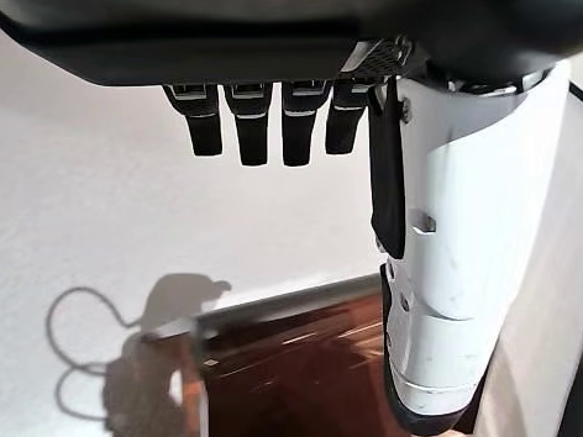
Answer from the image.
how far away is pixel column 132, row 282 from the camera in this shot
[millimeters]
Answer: 563 millimetres from the camera.
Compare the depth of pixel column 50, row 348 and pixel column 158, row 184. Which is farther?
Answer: Looks like pixel column 158, row 184.
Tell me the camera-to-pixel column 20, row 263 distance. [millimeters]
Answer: 516 millimetres.
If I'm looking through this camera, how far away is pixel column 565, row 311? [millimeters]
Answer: The depth is 862 millimetres.
